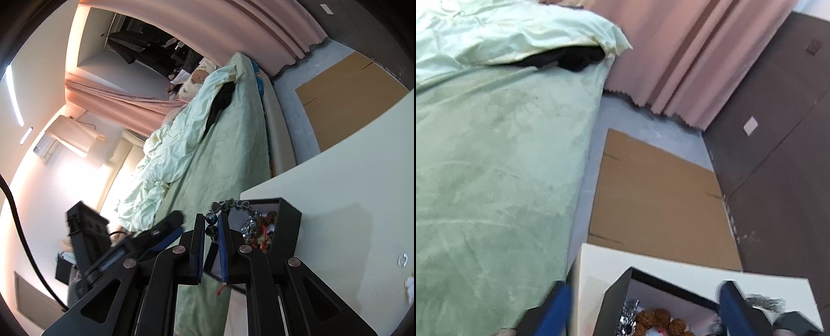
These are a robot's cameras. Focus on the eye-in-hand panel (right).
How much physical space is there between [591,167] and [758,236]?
76.5cm

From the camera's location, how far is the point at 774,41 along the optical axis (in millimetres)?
1255

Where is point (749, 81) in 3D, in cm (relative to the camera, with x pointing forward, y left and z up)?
(139.2, -77.3, 58.4)

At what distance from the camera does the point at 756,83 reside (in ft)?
4.313

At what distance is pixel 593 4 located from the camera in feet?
4.051

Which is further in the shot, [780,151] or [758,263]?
[780,151]

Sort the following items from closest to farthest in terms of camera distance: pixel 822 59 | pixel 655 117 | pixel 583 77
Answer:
1. pixel 583 77
2. pixel 822 59
3. pixel 655 117

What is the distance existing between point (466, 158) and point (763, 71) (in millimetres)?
1562

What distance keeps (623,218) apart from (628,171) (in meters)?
0.278

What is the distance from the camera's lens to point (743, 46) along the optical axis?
4.153 feet

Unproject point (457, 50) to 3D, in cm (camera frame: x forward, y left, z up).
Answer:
(38.6, 32.9, 25.2)

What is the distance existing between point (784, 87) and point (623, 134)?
2.943 feet

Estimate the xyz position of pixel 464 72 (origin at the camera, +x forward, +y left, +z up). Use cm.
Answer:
(39.7, 30.6, 20.0)

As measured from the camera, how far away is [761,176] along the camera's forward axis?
41.45 inches

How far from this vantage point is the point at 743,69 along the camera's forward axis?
137.7 centimetres

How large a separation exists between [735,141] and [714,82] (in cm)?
40.3

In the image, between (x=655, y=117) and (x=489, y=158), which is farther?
(x=655, y=117)

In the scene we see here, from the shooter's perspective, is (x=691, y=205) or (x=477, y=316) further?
(x=691, y=205)

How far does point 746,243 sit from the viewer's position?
0.981 metres

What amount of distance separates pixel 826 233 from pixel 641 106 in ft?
4.125

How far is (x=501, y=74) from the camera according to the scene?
0.438 meters

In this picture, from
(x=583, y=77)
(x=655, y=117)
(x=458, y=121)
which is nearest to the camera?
(x=458, y=121)

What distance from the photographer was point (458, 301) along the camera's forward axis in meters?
0.153
